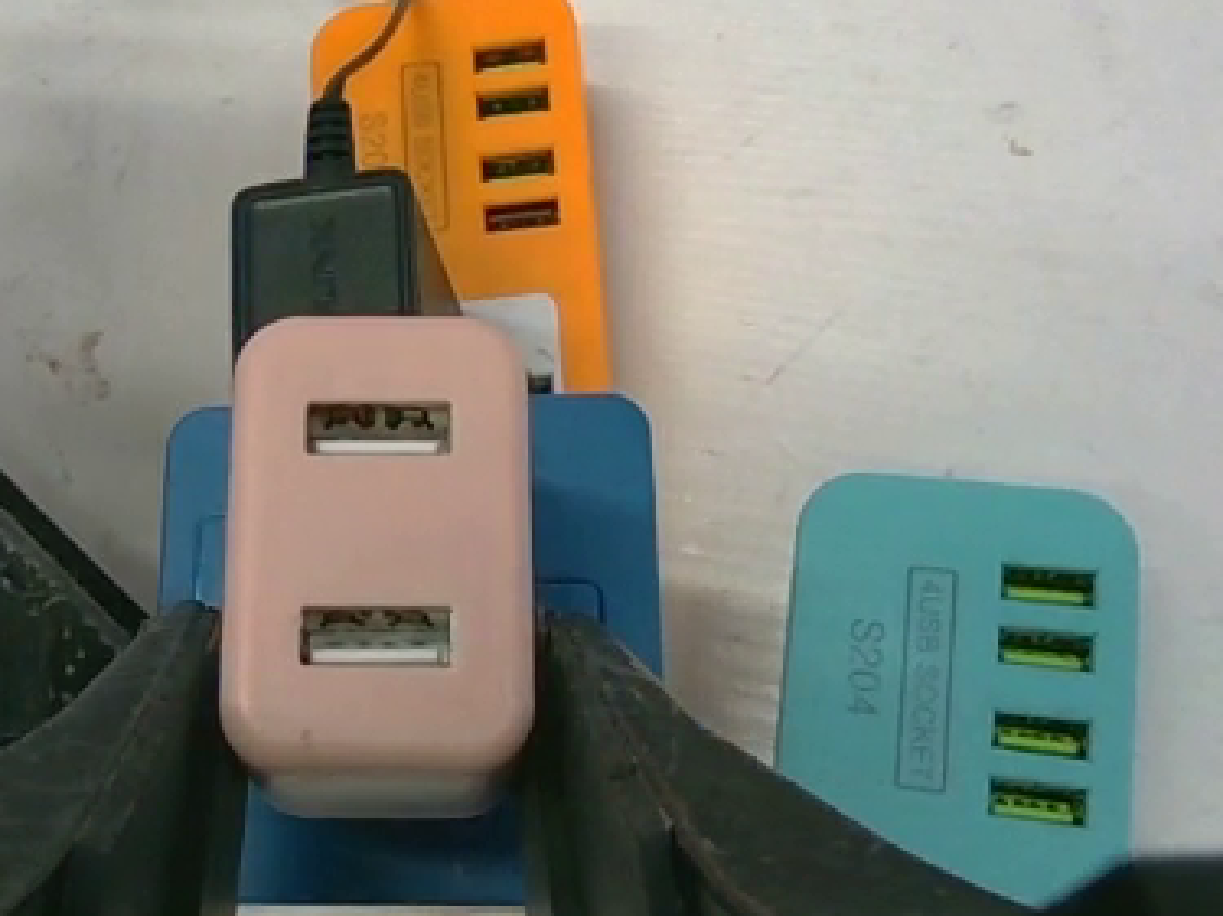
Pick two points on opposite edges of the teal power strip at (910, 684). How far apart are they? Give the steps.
Physical size ~ 5.2 cm
Edges: (785, 676), (1136, 701)
Size in the image = sqrt((1136 - 785)**2 + (701 - 676)**2) = 352 px
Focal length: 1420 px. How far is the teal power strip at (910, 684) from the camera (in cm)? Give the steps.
Depth = focal length * physical size / size in the image = 1420 * 5.2 / 352 = 21.0 cm
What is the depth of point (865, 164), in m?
0.264
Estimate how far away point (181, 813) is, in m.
0.111
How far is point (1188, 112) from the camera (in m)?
0.252
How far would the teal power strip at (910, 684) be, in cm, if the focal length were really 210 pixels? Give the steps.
Depth = focal length * physical size / size in the image = 210 * 5.2 / 352 = 3.1 cm
